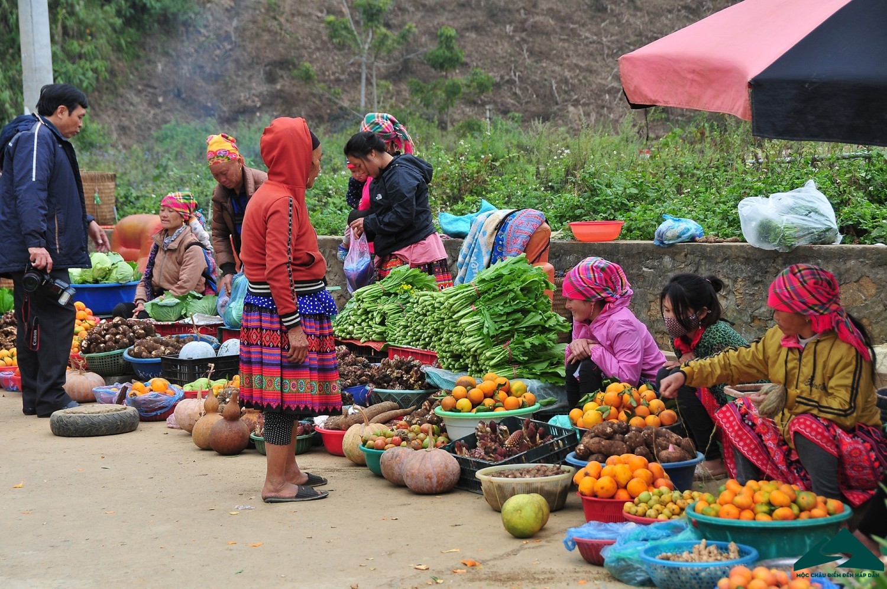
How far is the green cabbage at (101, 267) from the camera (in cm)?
1037.5
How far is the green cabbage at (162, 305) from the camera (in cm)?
892.2
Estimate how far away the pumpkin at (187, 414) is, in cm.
675.0
